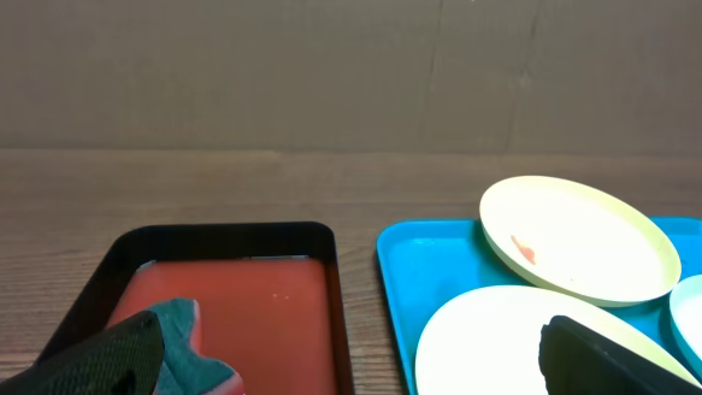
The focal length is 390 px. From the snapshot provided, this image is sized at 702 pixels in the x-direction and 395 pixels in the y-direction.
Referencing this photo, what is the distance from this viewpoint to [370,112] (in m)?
0.611

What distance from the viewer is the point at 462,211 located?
479mm

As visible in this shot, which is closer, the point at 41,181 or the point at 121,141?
the point at 41,181

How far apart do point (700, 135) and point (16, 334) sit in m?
0.951

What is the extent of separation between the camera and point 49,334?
29.4 centimetres

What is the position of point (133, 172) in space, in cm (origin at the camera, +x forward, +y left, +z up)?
(53.2, 29.7, 3.4)

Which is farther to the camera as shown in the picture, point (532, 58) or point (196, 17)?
point (532, 58)

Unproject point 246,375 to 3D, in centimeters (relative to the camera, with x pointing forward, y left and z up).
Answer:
(27.0, 7.2, -12.3)

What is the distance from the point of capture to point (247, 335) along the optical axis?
0.299 metres

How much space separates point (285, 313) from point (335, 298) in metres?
0.042

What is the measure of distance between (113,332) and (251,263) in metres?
0.297

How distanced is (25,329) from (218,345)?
0.151 meters

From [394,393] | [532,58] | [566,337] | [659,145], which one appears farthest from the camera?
[659,145]

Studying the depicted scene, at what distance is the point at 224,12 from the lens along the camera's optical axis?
1.751ft

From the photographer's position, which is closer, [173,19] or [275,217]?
[275,217]

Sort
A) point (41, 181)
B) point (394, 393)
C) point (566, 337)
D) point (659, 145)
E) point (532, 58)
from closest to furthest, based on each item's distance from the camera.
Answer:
point (566, 337), point (394, 393), point (41, 181), point (532, 58), point (659, 145)

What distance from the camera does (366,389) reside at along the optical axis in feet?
0.878

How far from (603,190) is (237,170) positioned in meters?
0.515

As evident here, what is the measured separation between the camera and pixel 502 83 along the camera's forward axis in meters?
0.601

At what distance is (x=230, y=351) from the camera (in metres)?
0.287

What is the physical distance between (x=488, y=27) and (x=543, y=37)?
88 mm

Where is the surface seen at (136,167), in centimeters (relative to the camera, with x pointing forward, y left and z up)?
(54.3, 29.8, 4.1)

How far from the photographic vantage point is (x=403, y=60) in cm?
57.7
